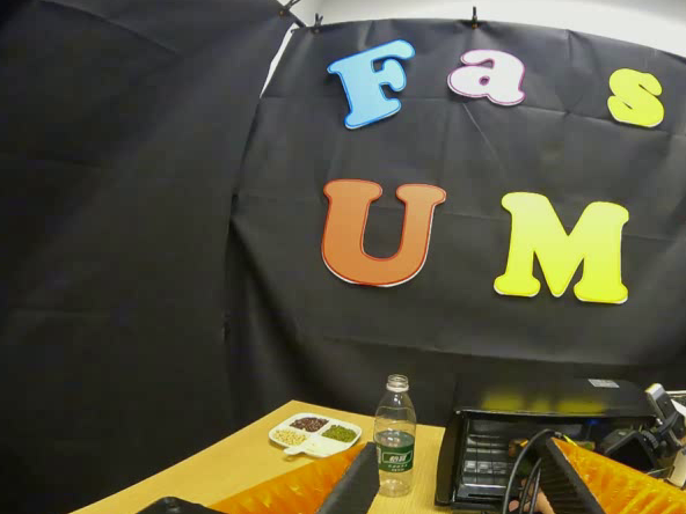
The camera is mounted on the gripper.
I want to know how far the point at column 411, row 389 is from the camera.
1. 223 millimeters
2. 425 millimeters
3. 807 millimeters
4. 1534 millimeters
3
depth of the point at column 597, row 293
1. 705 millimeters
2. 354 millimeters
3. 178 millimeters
1
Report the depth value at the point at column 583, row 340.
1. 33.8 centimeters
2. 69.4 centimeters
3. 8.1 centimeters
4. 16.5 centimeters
2
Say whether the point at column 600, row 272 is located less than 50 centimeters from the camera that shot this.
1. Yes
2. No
2
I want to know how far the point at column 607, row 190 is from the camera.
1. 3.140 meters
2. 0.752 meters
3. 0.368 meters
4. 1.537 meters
2
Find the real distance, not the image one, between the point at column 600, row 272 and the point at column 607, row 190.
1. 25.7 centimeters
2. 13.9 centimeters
1
